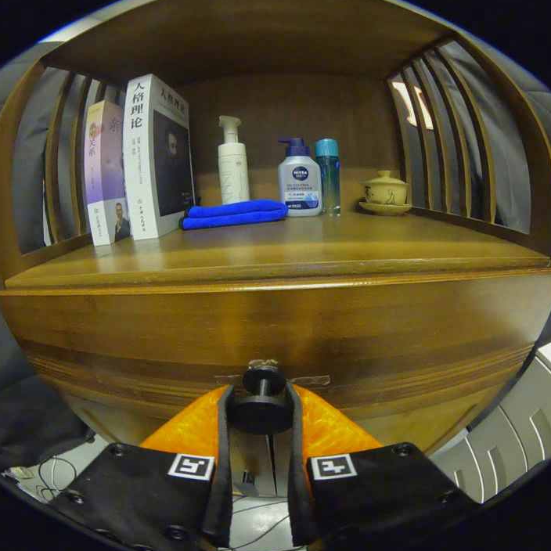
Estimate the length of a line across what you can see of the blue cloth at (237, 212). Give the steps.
Actual size ≈ 13.4 cm
Opposite edges: (184, 218), (288, 208)
Size in the image = √((288 - 184)² + (218 - 208)²) = 104 px
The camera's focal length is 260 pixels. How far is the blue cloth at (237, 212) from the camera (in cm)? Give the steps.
Depth = focal length · actual size / size in the image = 260 · 13.4 / 104 = 33.5 cm
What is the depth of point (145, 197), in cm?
25.5
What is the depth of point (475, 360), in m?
0.15
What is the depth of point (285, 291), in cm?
13.2
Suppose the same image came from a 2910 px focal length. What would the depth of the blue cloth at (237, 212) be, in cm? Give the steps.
Depth = focal length · actual size / size in the image = 2910 · 13.4 / 104 = 374.9 cm
